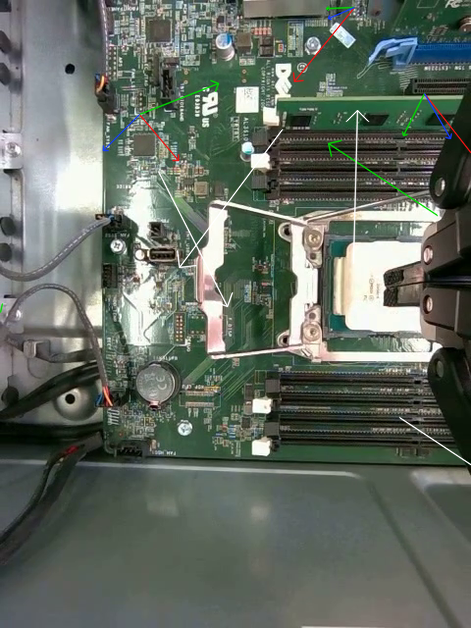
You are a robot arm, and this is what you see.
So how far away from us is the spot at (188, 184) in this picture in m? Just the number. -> 0.198
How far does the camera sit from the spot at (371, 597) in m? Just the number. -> 0.111
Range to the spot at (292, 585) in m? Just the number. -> 0.117
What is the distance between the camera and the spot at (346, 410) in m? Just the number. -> 0.197
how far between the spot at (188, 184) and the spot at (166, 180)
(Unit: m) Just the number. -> 0.012
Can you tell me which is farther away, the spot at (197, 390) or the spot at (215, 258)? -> spot at (197, 390)
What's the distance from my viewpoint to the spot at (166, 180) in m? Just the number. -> 0.199
